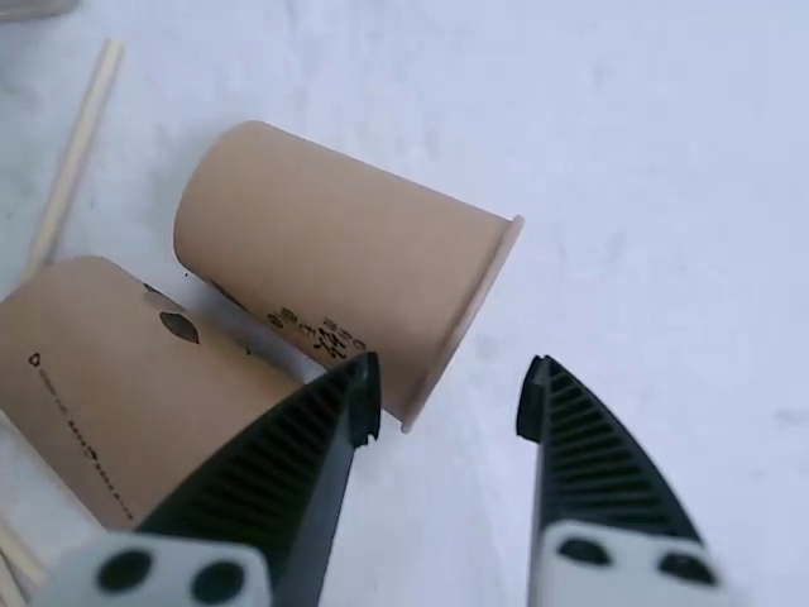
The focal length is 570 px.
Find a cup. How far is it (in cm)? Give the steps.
Pixel: (329, 291)
Opposite edges: (194, 174), (468, 327)
Size in pixels = sqrt((468 - 194)^2 + (327 - 174)^2) = 314 px
True size: about 8.6 cm
Distance = focal length * true size / size in pixels = 570 * 8.6 / 314 = 15.6 cm
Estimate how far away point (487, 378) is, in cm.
21.2
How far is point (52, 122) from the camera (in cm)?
20.6
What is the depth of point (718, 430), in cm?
21.4
